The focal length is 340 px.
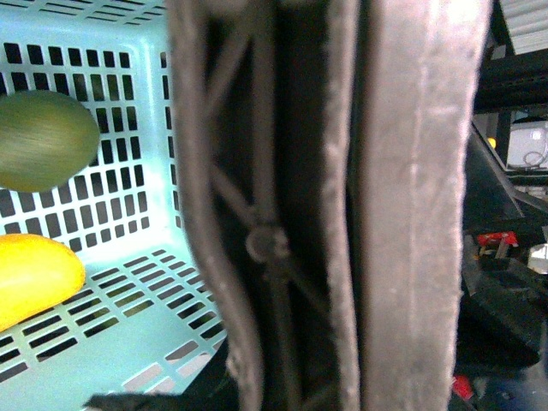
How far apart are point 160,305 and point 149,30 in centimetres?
22.3

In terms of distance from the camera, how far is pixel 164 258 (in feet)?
1.096

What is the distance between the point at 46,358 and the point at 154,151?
19.1cm

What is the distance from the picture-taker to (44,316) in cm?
25.9

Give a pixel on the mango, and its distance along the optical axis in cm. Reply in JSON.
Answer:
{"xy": [34, 274], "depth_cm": 23.1}

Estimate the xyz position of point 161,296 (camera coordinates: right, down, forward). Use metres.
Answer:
(-0.095, 0.073, 0.289)

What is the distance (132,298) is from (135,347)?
2.11 inches

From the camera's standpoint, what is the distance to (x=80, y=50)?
0.249m

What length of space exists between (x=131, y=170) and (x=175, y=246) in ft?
0.281

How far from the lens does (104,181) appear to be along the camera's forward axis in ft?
1.013

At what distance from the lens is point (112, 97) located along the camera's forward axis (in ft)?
0.896

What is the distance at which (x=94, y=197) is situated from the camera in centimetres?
30.6

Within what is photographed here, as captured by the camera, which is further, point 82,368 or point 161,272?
point 161,272

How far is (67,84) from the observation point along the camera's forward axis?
253 mm

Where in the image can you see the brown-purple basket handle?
[258, 215]

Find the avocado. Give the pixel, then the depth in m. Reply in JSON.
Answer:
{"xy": [43, 141], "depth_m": 0.218}

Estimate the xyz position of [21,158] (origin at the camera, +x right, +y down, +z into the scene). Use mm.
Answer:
(-158, -32, 213)

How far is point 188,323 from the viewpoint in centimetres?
26.4
